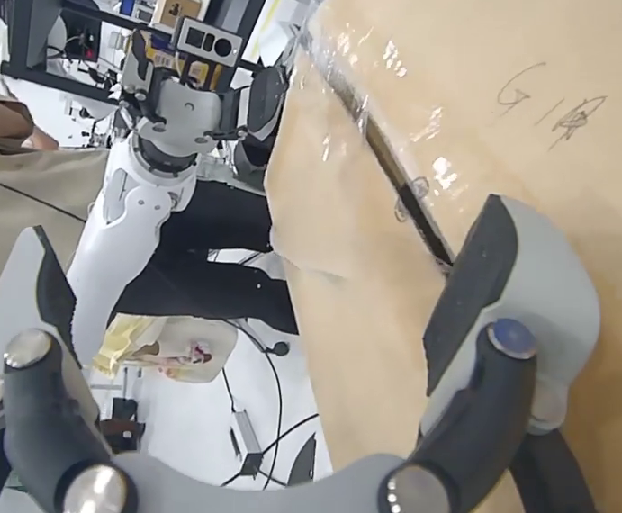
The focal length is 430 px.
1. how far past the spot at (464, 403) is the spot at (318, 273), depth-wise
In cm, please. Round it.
18 centimeters
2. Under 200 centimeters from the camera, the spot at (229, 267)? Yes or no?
yes
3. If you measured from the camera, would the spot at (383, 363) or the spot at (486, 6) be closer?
the spot at (486, 6)
